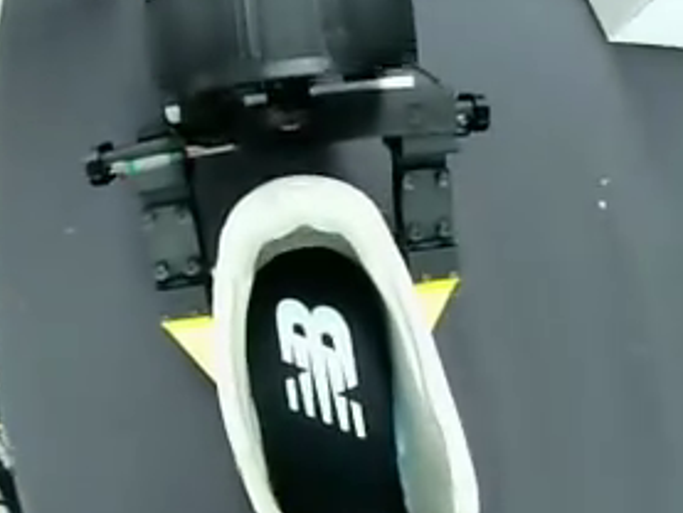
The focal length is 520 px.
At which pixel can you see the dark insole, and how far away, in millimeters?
(331, 408), 206 millimeters

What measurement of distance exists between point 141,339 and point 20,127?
156 millimetres

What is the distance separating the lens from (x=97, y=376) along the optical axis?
0.238 m

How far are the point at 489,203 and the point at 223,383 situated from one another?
6.79 inches

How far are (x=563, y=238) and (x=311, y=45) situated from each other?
0.212m

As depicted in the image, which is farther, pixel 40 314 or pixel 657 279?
pixel 657 279

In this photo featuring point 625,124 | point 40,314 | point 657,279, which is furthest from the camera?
point 625,124

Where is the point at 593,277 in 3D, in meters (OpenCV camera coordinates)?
(0.138, 0.008, 0.265)

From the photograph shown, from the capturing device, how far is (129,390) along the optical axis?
0.237m

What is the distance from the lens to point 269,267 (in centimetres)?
21.4

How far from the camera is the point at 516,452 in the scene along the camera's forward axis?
0.242 m

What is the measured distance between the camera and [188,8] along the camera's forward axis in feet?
0.328

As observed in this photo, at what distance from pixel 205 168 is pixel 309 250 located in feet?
0.281

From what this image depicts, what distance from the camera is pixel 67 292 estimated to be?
0.808 ft

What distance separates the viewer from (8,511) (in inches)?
29.91

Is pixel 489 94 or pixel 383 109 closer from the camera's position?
pixel 383 109

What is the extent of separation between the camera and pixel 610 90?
0.968 feet

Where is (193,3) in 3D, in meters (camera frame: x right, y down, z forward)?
(-0.031, -0.055, 0.099)
